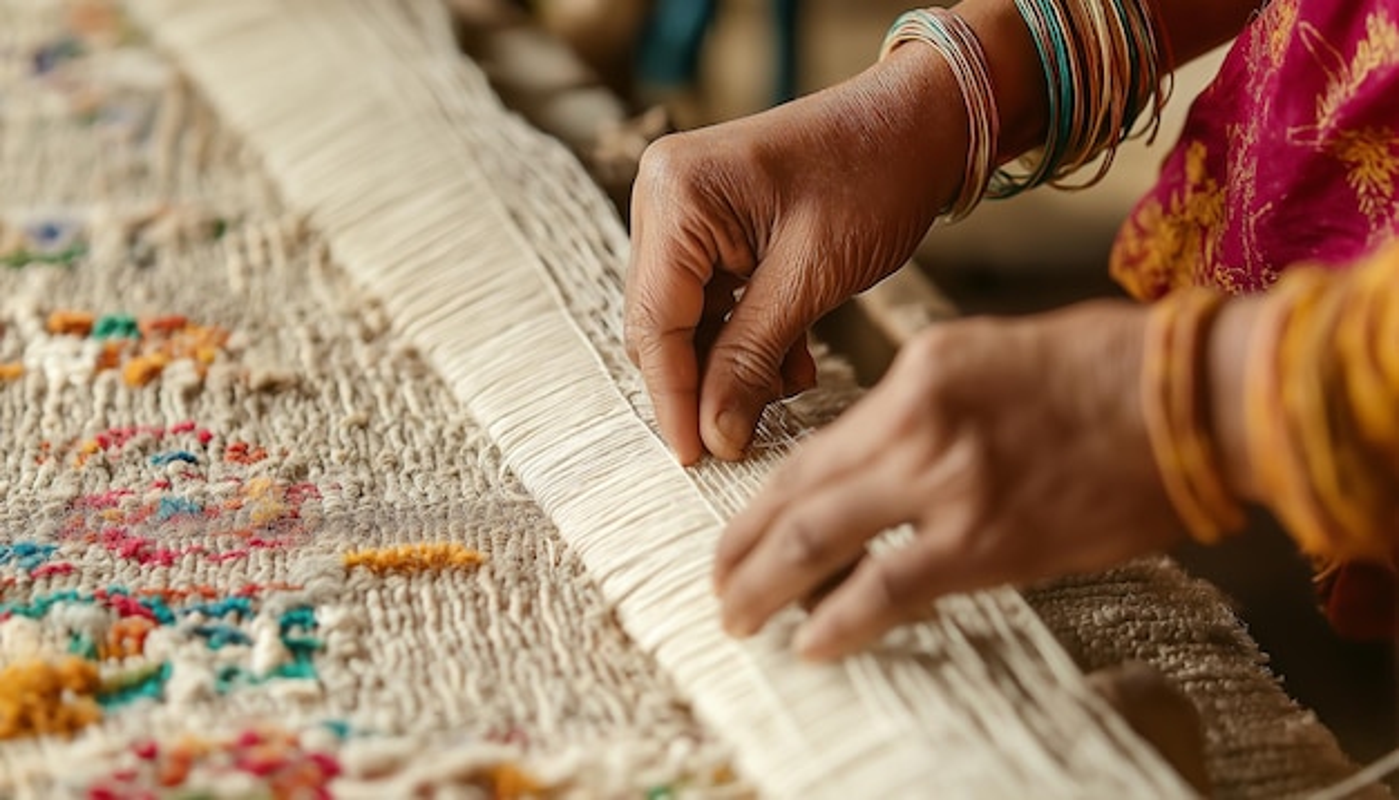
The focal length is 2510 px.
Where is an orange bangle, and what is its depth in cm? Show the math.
Pixel: (1185, 414)
Edge pixels: (1172, 296), (1203, 541)
Size in pixels = √((1203 − 1172)² + (541 − 296)²) = 247 px
Actual size ≈ 6.5 cm
Depth = focal length × actual size ÷ size in pixels = 2510 × 6.5 ÷ 247 = 66.1 cm
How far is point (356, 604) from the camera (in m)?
0.78
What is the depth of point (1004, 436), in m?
0.68
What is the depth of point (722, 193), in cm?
85.1
